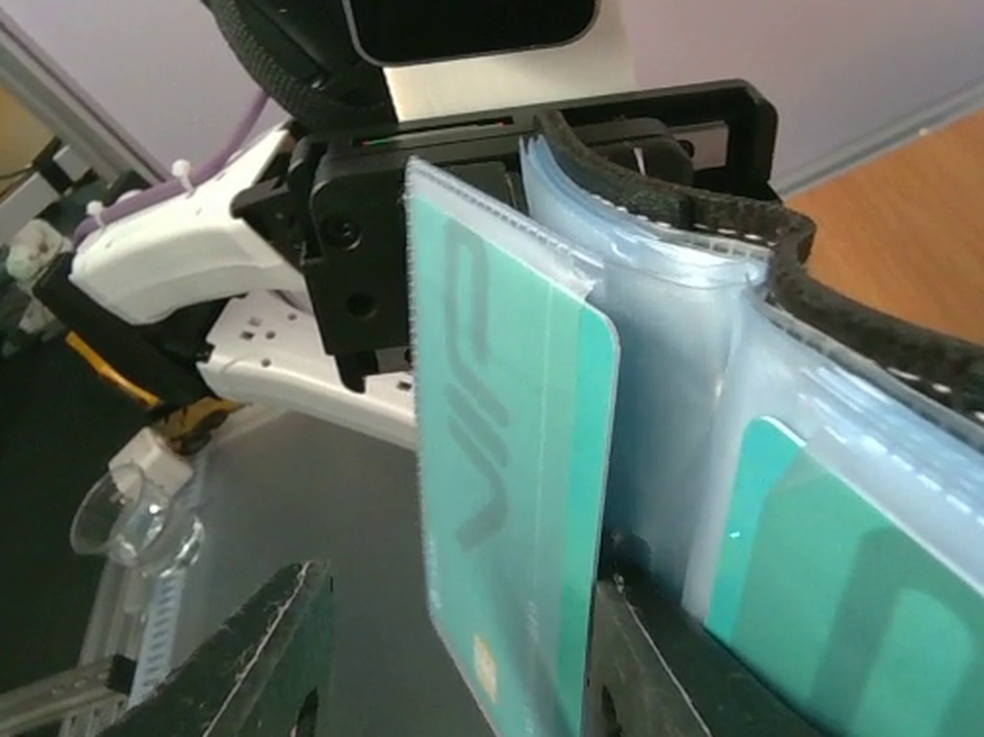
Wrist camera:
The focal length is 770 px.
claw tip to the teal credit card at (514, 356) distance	3.2 centimeters
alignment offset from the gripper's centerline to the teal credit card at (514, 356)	right by 0.6 centimeters, then up by 2.9 centimeters
